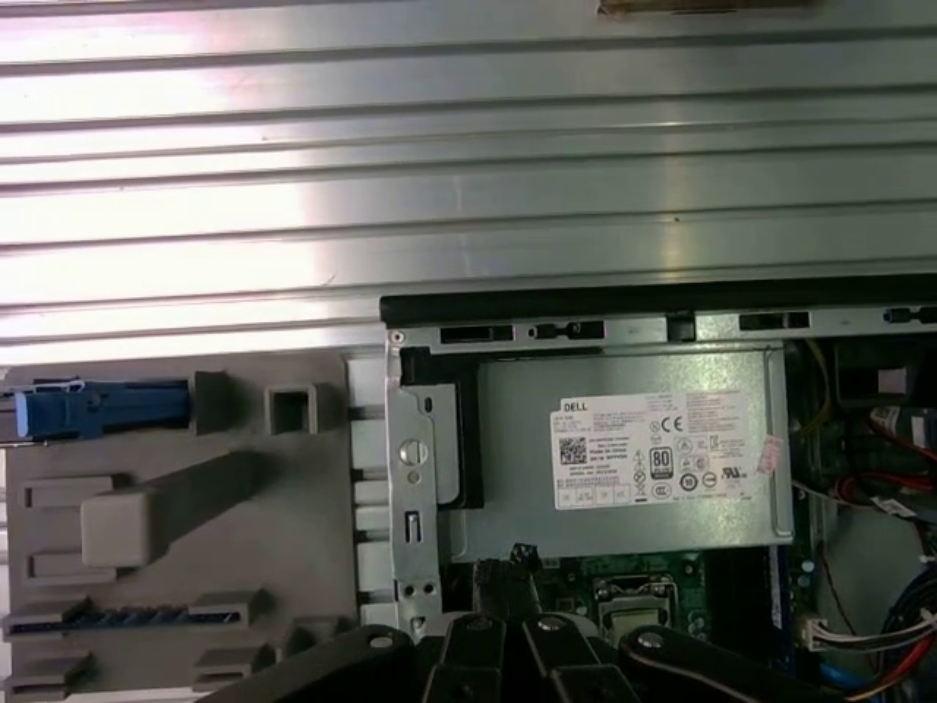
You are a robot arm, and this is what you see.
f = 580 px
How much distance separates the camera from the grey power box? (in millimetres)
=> 222 mm
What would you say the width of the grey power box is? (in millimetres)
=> 75 mm
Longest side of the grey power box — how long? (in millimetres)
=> 112 mm
